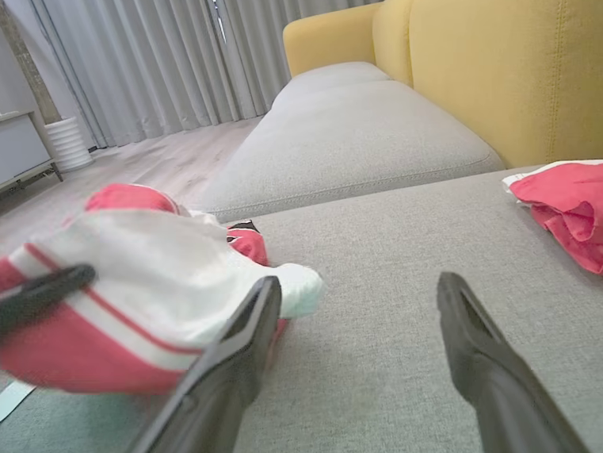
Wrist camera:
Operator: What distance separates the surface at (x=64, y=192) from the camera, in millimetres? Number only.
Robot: 2630
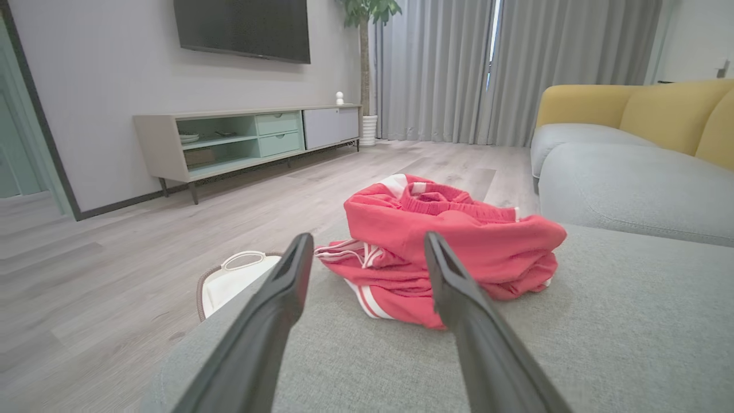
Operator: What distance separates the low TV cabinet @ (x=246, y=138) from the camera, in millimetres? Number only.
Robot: 1865
